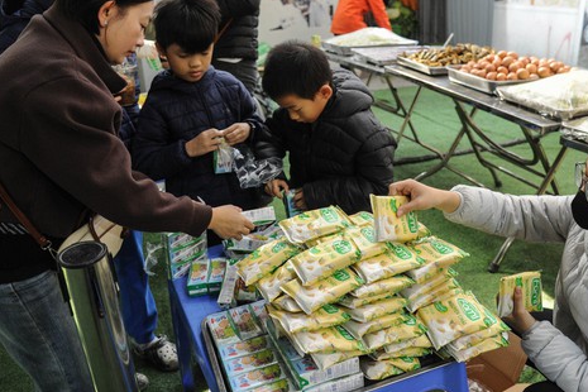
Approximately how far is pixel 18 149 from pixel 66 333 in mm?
582

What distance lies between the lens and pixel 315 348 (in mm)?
1250

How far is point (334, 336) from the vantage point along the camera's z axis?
1.29 m

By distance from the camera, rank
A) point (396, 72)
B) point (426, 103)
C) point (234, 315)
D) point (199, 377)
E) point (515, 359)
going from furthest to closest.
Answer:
point (426, 103), point (396, 72), point (199, 377), point (515, 359), point (234, 315)

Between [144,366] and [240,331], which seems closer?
[240,331]

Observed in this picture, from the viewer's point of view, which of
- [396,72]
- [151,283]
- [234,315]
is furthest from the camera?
[396,72]

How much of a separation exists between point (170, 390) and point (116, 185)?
1384 mm

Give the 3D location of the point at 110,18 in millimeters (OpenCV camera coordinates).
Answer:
(-460, -448, 1426)

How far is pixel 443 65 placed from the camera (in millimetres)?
3968

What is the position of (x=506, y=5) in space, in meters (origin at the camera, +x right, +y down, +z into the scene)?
(2.95, -2.64, 7.47)

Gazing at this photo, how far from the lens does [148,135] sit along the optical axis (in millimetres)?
2216

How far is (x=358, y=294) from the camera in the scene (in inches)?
51.6

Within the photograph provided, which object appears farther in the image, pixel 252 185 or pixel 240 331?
pixel 252 185

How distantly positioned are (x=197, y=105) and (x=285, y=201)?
0.53 m

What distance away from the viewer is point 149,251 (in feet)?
11.6

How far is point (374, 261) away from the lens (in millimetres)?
1370

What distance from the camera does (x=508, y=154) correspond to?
3948 millimetres

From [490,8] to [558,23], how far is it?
1345 mm

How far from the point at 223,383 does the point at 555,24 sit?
6.77m

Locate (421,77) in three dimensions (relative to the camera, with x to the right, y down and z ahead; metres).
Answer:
(0.90, -0.83, 3.86)

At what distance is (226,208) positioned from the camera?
1.65m

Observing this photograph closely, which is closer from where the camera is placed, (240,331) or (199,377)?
(240,331)

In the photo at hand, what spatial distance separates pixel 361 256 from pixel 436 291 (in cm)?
22
